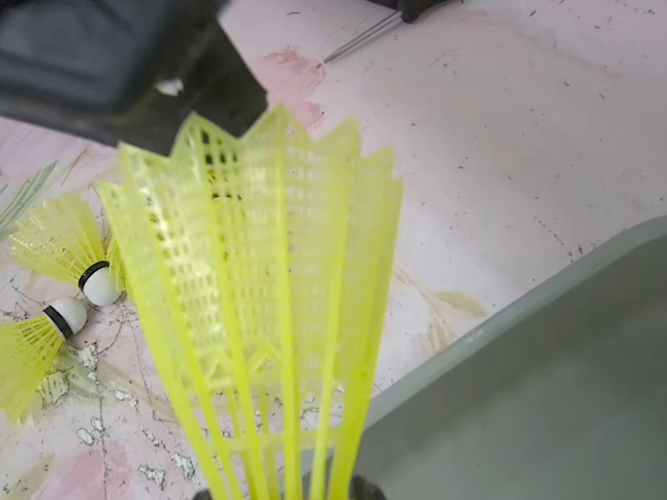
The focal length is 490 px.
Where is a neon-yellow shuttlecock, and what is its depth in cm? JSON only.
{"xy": [289, 366], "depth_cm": 7.9}
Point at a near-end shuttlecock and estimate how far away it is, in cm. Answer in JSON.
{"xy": [60, 250], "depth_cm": 35.1}
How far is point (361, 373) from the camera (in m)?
0.085
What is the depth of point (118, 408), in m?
0.314
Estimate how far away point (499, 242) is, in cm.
29.2
